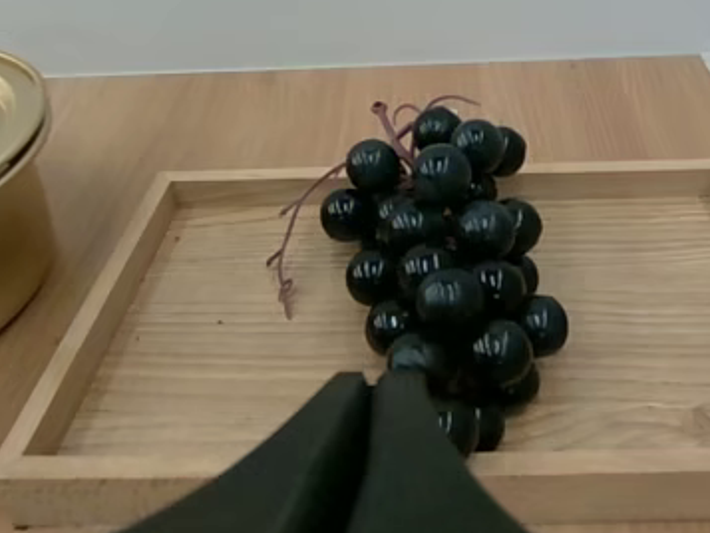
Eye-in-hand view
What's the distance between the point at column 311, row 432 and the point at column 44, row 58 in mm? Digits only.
474
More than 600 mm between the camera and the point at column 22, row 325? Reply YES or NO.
NO
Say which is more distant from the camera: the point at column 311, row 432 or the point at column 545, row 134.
point at column 545, row 134
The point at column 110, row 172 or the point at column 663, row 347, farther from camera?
point at column 110, row 172
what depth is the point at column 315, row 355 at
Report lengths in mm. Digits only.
288
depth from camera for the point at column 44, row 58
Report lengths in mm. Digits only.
503
